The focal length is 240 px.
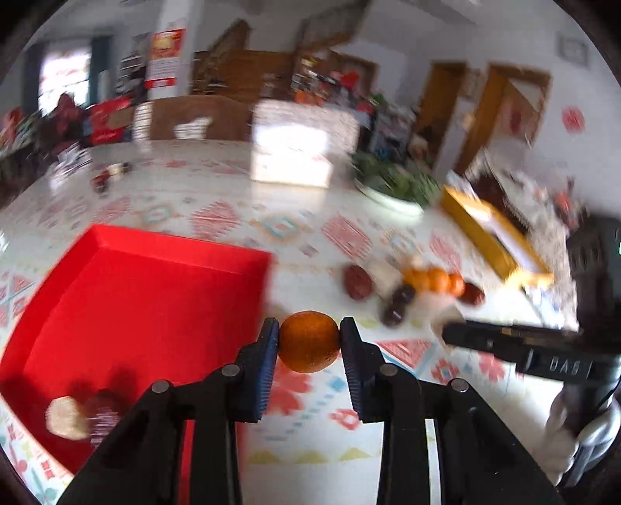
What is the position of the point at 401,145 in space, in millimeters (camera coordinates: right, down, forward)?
(1543, -1973, 3484)

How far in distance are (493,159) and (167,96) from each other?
3042 mm

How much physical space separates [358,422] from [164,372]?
0.498ft

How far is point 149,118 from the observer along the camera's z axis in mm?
650

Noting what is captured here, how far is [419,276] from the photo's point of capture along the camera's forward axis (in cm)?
24.7

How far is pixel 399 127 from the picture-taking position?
332.7 centimetres

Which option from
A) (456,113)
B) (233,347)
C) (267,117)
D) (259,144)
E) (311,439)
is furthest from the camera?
(456,113)

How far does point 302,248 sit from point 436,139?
3.577 m

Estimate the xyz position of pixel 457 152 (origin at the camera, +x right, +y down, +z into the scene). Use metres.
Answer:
(1.806, -1.343, 2.289)

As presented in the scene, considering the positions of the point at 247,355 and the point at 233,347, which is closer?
the point at 247,355

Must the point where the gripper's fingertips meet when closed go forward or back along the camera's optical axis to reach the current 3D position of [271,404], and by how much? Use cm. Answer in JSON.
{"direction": "forward", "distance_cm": 1.9}

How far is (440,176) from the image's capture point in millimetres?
2669

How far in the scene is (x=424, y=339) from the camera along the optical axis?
0.719 feet

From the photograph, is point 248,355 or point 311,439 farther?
point 311,439

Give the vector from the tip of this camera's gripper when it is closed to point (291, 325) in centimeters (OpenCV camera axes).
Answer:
(-0.9, -0.2, -1.2)

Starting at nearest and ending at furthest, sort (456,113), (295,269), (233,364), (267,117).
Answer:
(233,364) < (295,269) < (267,117) < (456,113)

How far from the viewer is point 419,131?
3.193 metres

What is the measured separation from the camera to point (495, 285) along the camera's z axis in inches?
12.75

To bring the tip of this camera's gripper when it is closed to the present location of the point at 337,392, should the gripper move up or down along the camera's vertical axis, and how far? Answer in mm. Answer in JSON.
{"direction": "down", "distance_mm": 68}

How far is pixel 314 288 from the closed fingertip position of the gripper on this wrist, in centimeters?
11.6

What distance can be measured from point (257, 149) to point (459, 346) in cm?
40.9

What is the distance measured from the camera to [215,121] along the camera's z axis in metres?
0.729

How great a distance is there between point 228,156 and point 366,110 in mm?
2629

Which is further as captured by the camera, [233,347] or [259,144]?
[259,144]

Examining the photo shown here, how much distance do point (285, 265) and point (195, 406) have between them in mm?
207

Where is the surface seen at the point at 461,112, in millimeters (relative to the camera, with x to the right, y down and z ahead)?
(1900, -1873, 2105)

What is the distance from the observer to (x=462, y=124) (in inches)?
82.19
